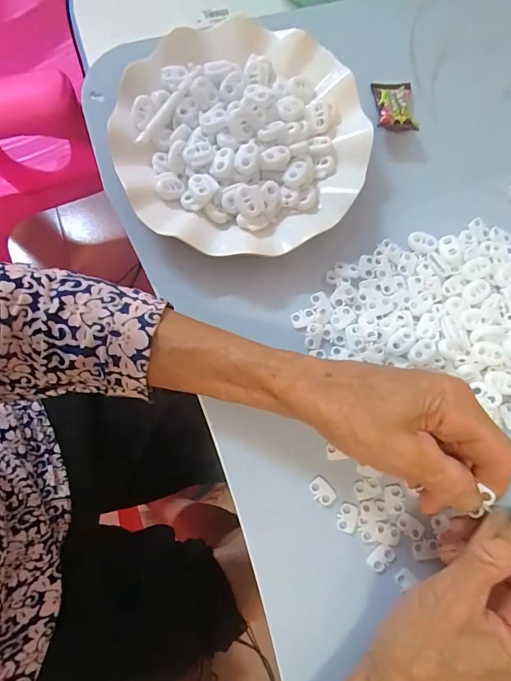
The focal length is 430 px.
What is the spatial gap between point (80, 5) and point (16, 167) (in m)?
0.209

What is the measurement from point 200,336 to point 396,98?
0.833 feet

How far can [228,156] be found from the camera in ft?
1.038

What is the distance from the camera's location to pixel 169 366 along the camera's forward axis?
0.260m

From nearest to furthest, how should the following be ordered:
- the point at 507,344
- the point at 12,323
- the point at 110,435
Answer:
the point at 12,323
the point at 507,344
the point at 110,435

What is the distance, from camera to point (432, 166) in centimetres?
36.4

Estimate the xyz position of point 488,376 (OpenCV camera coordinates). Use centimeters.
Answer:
(15.9, 2.9, 30.3)

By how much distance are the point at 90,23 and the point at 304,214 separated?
1.510ft

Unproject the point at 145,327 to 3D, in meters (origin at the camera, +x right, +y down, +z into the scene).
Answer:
(-0.068, -0.005, 0.259)

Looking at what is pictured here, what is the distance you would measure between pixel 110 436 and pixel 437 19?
20.11 inches

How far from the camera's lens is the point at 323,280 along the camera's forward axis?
32.4cm

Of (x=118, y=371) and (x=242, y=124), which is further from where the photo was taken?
(x=242, y=124)

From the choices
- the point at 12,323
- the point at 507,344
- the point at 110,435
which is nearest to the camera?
the point at 12,323

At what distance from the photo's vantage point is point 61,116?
514 millimetres

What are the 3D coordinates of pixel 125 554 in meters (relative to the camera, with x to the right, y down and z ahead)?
(-0.156, 0.259, 0.474)

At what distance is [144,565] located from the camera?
0.470 meters

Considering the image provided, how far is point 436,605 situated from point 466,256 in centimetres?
23.9

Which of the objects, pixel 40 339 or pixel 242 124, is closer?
pixel 40 339

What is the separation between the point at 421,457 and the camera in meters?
0.213

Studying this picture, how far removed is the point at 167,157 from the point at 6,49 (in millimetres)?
825

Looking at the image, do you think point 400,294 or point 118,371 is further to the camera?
point 400,294

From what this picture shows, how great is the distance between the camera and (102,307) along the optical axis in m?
0.264

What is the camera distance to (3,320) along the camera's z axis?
10.10 inches
